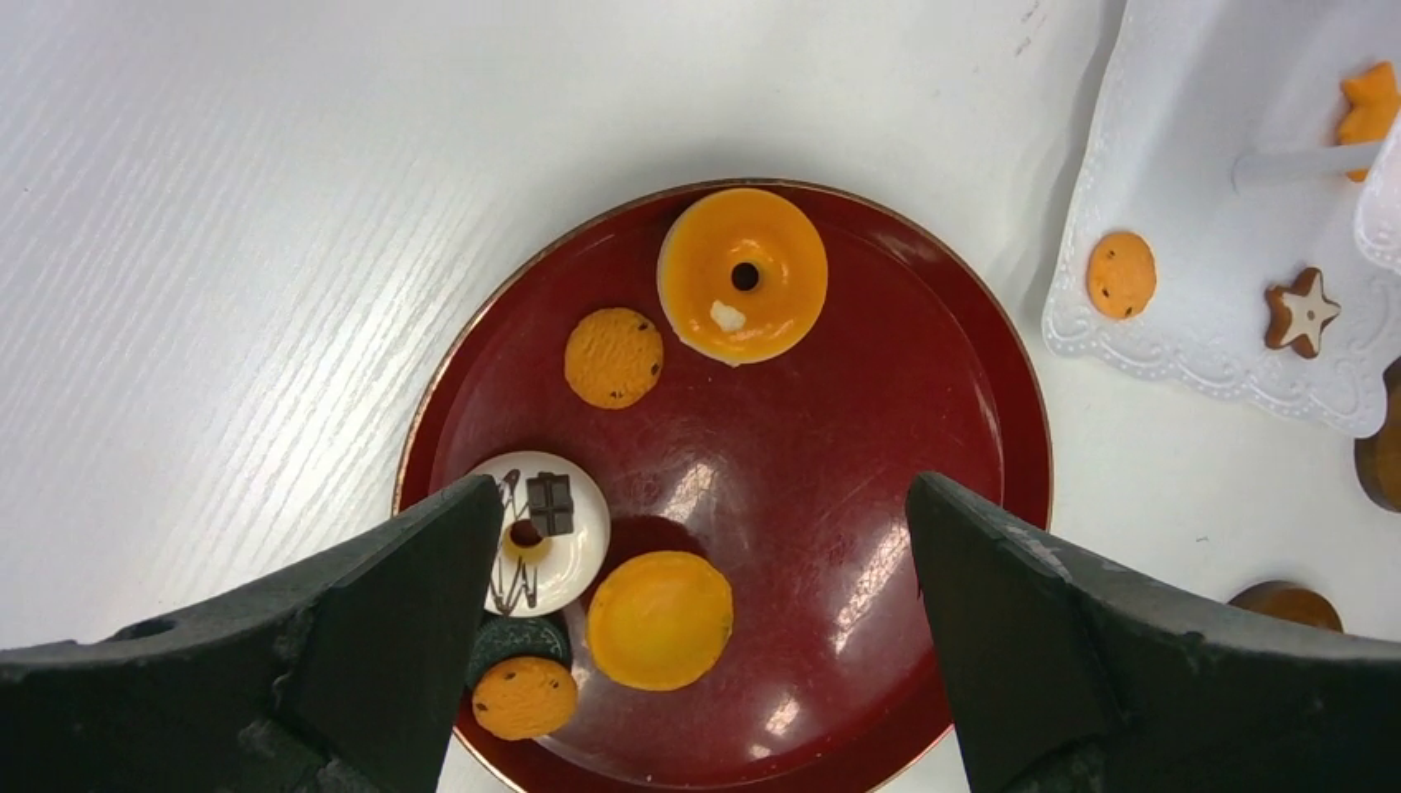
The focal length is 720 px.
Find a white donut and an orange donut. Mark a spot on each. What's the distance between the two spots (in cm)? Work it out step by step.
White donut: pixel (547, 565), depth ≈ 28.2 cm
Orange donut: pixel (742, 263), depth ≈ 28.7 cm
Difference in the image plane ≈ 14.3 cm
Depth difference = 28.7 − 28.2 = 0.5 cm
Total distance = √(difference in the image plane² + depth difference²) = √(14.3² + 0.5²) = 14.3 cm
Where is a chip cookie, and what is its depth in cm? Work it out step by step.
Pixel: (527, 693)
Opposite edges: (473, 698), (577, 698)
Apparent size = 577 − 473 = 104 px
Actual size ≈ 4.3 cm
Depth = focal length × actual size / apparent size = 720 × 4.3 / 104 = 29.8 cm
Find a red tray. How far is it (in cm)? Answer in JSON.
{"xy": [755, 466], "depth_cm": 33.2}
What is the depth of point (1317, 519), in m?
0.44
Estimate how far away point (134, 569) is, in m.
0.27
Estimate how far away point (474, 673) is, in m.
0.30
